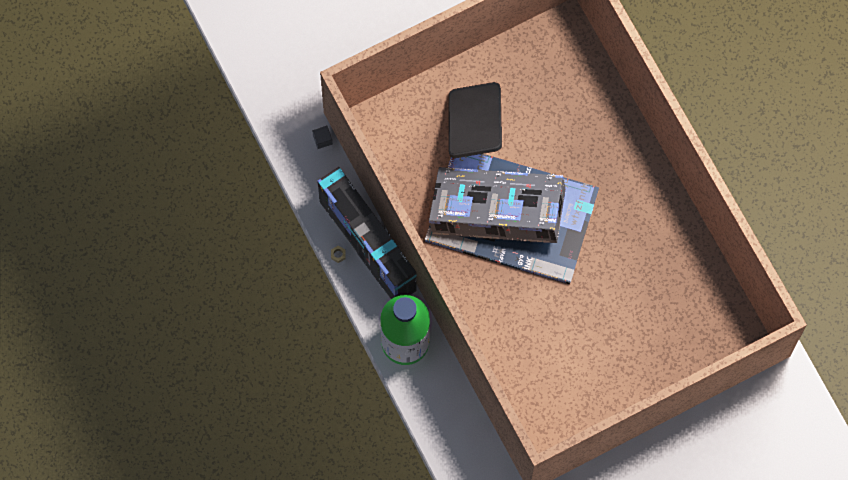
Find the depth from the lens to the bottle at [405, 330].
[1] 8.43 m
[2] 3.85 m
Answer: 2
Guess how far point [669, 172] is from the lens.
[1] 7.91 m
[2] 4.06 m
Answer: 2
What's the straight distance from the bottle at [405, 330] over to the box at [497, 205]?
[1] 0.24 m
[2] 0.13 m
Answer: 1
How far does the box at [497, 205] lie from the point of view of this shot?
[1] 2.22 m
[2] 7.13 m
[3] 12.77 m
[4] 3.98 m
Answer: 4
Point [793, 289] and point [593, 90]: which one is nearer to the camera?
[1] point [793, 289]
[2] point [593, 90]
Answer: 2
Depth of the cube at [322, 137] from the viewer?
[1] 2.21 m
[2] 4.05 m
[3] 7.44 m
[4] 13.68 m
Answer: 2
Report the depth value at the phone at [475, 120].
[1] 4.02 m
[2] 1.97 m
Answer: 1
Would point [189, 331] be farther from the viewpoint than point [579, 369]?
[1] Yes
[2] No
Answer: 1
